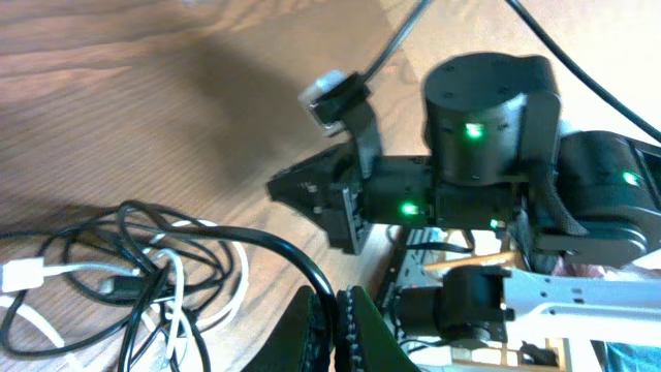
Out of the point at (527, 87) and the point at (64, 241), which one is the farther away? point at (64, 241)
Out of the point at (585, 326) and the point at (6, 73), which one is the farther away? point at (585, 326)
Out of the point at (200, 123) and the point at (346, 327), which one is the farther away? point at (200, 123)
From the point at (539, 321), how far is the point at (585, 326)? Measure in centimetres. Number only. 3.8
